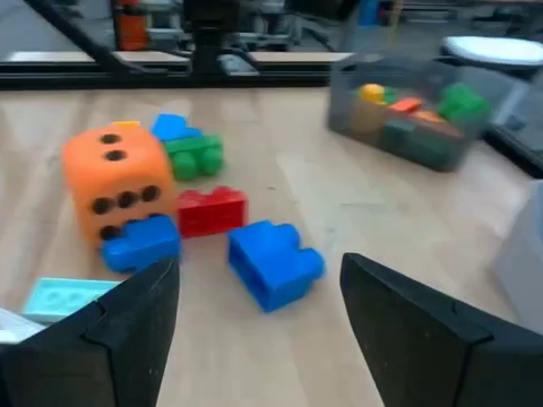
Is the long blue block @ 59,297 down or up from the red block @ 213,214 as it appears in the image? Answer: down
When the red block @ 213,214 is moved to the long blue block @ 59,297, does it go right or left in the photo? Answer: left
